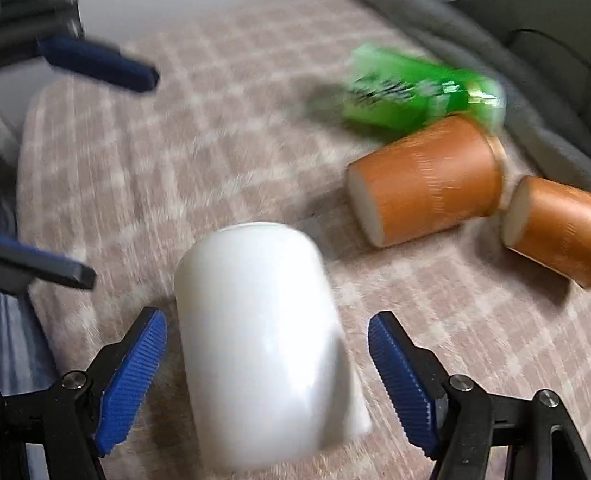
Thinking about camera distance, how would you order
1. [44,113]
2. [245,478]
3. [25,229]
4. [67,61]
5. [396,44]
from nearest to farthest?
[67,61], [245,478], [25,229], [44,113], [396,44]

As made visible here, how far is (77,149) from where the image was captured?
24.0cm

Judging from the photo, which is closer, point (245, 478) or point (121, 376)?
point (121, 376)

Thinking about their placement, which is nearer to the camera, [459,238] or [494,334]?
[494,334]

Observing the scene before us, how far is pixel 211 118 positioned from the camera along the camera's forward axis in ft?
0.832

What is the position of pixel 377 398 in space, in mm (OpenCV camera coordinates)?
(48, 90, 171)

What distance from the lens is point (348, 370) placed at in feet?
0.396

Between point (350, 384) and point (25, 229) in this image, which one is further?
point (25, 229)

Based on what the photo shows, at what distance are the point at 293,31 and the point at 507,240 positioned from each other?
11.74 inches

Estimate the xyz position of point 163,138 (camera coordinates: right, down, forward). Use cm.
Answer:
(-10.4, -8.1, 24.3)

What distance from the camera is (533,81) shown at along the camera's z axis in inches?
9.43

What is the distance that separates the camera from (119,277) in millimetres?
194

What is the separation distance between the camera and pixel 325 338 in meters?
0.122

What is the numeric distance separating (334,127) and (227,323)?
18.9cm

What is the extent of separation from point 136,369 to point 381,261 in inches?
6.36

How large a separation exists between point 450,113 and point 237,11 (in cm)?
29.9

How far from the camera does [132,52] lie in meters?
0.302

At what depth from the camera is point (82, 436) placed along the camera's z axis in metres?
0.053

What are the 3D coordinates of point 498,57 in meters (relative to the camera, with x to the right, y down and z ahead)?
(0.212, -0.180, 0.257)

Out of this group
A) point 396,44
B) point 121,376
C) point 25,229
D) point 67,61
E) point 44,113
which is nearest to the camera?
point 121,376

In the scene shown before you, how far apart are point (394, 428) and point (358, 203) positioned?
0.137 meters

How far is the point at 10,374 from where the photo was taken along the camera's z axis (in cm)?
16.6

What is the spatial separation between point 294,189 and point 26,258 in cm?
17.6
